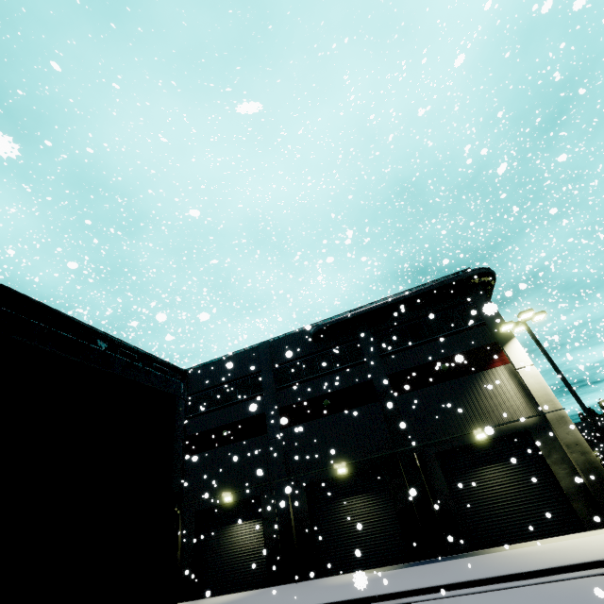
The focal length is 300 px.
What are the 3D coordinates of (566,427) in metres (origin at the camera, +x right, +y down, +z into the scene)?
(13.50, 6.42, 15.40)

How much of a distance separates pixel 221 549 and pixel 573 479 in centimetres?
1986

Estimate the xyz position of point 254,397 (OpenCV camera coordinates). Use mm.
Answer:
(-3607, 7251, 22859)

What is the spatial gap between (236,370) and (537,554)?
1989cm

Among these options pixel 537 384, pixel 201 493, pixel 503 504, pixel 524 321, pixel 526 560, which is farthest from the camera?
pixel 201 493

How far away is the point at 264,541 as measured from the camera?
17.9 meters

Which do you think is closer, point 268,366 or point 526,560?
point 526,560

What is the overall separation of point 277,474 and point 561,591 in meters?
14.2

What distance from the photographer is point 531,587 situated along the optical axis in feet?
30.7

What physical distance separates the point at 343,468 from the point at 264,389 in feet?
25.6

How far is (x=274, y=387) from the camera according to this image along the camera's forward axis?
22469mm

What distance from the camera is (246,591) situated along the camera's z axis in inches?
682

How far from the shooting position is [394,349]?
20.9 metres

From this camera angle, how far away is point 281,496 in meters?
18.6

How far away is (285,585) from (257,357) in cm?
1388

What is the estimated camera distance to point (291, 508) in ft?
59.7

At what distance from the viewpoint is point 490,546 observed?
14664 millimetres

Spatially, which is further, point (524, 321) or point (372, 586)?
point (524, 321)

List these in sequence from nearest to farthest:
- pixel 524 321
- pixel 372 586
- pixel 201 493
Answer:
pixel 372 586
pixel 524 321
pixel 201 493

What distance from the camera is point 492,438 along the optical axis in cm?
1645

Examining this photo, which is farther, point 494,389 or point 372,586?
point 494,389

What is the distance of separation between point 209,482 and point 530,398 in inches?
819

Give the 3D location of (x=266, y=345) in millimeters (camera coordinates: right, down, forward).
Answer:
(-2877, 3567, 24547)
